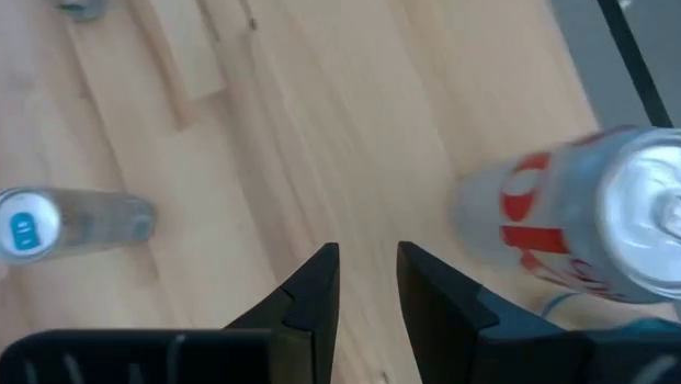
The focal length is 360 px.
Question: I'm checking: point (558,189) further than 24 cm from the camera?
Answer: no

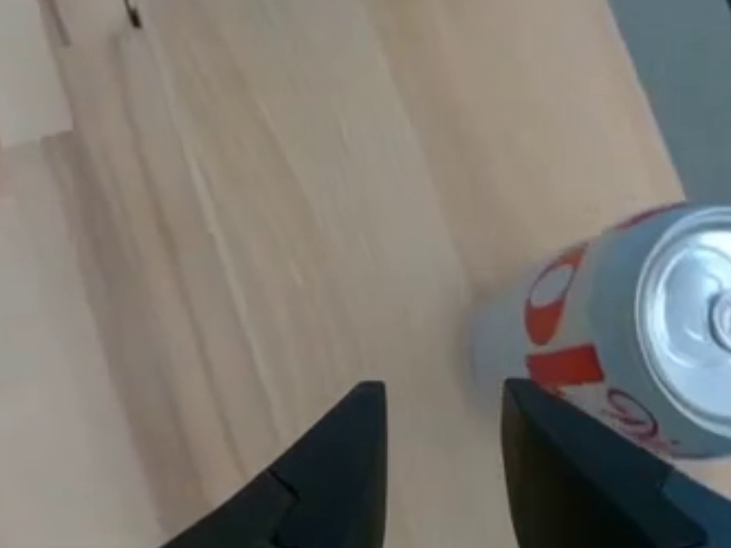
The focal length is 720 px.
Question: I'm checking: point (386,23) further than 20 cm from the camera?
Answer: yes

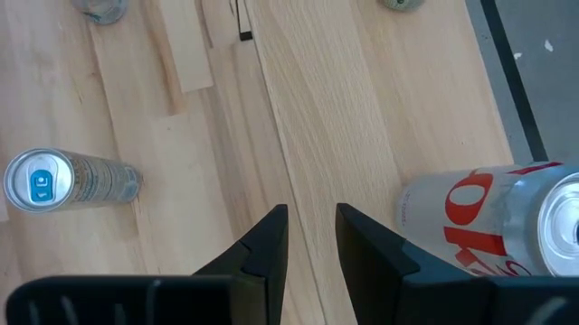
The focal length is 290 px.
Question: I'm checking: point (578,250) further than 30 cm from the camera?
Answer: no

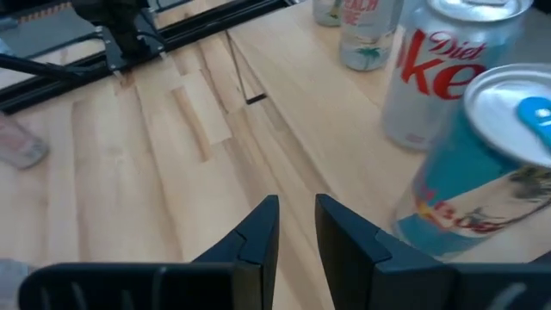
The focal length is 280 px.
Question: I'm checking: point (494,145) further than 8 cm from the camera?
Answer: yes

